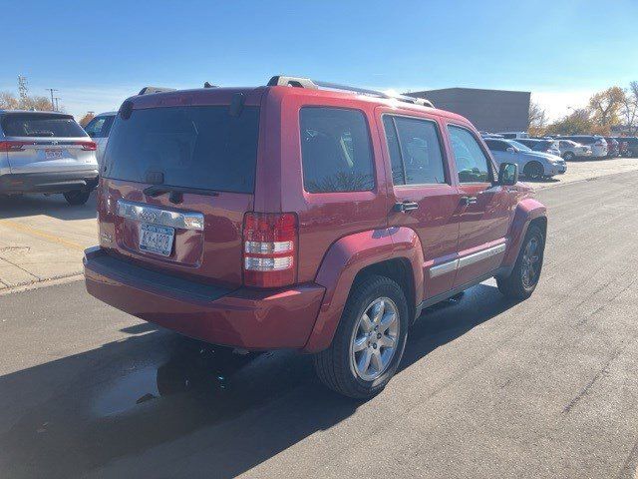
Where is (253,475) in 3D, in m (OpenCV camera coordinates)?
(-0.34, 1.24, 2.62)

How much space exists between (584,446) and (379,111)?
8.05ft

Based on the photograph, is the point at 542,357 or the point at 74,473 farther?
the point at 542,357

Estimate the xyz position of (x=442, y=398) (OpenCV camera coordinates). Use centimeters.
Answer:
(85, 109, 343)

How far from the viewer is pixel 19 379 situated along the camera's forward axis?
3512mm

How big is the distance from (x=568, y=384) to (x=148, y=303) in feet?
9.95

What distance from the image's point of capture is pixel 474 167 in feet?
14.9

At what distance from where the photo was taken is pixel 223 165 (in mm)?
2869

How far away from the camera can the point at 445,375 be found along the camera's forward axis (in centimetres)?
377

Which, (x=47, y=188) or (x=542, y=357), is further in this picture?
(x=47, y=188)

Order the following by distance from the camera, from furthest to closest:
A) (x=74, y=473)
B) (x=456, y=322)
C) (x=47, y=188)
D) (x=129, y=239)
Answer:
1. (x=47, y=188)
2. (x=456, y=322)
3. (x=129, y=239)
4. (x=74, y=473)

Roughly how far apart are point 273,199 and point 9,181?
770cm

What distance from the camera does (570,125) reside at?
67.3 m

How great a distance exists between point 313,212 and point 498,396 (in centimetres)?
190

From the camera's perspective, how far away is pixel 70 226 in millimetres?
8398

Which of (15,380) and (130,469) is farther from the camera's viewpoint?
(15,380)

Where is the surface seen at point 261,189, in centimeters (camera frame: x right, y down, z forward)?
(-31, -27, 271)

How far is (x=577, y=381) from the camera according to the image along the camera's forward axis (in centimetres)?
372

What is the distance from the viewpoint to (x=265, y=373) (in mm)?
3725

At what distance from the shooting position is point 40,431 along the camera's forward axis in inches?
115

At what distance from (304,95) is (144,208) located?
4.13ft

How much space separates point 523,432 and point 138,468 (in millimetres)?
2260

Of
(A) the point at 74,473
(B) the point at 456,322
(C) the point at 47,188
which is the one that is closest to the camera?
(A) the point at 74,473
